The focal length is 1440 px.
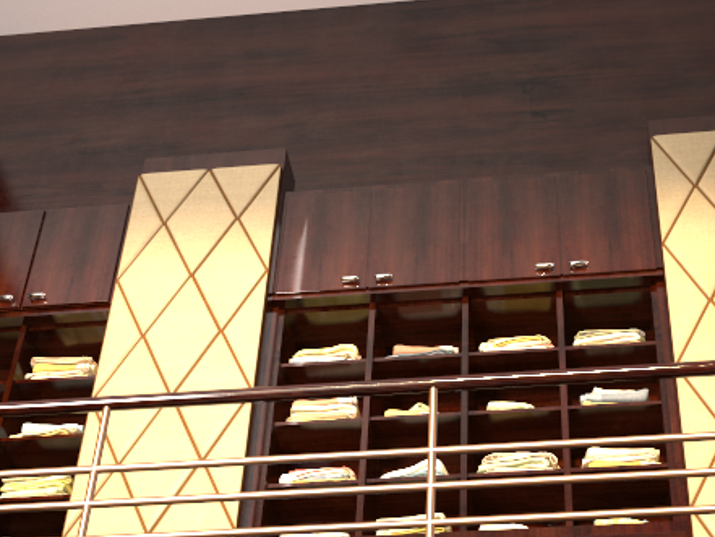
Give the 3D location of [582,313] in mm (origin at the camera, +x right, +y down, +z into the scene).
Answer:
(864, 173, 5477)

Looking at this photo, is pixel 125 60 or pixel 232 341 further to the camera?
pixel 125 60

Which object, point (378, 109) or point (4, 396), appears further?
point (378, 109)

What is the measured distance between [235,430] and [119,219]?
1.30 meters

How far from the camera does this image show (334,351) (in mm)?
5451

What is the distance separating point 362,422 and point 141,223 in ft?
4.40

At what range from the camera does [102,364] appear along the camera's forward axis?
17.6 feet

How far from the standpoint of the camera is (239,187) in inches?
232

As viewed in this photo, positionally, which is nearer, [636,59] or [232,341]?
[232,341]

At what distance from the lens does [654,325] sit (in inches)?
206

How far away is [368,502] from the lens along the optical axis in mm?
5007

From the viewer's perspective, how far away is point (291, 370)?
5.41 metres

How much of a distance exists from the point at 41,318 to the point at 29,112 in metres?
1.67

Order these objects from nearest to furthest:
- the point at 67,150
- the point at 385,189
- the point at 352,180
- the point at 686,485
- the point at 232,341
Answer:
1. the point at 686,485
2. the point at 232,341
3. the point at 385,189
4. the point at 352,180
5. the point at 67,150

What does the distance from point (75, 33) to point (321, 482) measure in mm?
3332

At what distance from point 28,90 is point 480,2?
223 centimetres

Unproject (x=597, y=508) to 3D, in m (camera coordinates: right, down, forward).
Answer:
(0.85, 0.85, 5.01)

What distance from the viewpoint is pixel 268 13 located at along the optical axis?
7.28m

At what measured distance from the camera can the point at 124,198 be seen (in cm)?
652

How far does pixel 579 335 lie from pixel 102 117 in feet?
9.05

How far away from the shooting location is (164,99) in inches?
274

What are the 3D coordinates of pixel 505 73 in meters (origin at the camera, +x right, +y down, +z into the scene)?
(0.68, -0.89, 6.69)

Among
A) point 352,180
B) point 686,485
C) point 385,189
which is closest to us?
point 686,485
